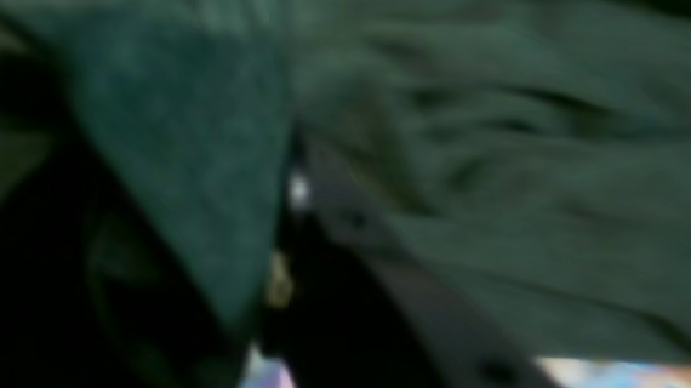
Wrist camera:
Query: Please estimate how far point 661,117 lies from point 348,108. [metres]
Result: 0.08 metres.
Query: Estimate how far from the lens point 348,108 is. [metres]
Result: 0.18 metres.
Query: Guess how far point 661,117 is from the lens. [metres]
Result: 0.20 metres.
